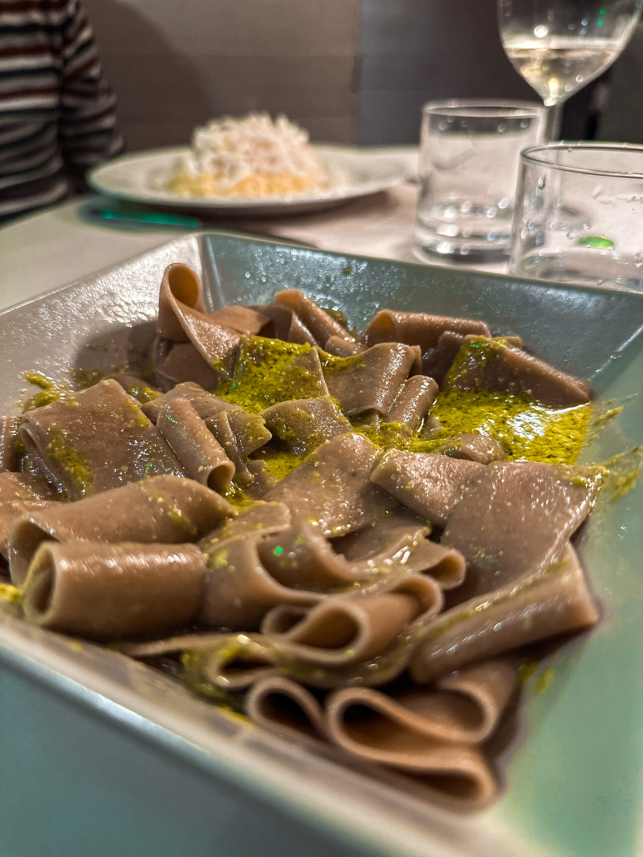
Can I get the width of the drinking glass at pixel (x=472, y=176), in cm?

roughly 6.3 cm

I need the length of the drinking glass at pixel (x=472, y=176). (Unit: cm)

roughly 10.5 cm

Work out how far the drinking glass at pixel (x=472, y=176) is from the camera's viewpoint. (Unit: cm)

roughly 64.2 cm

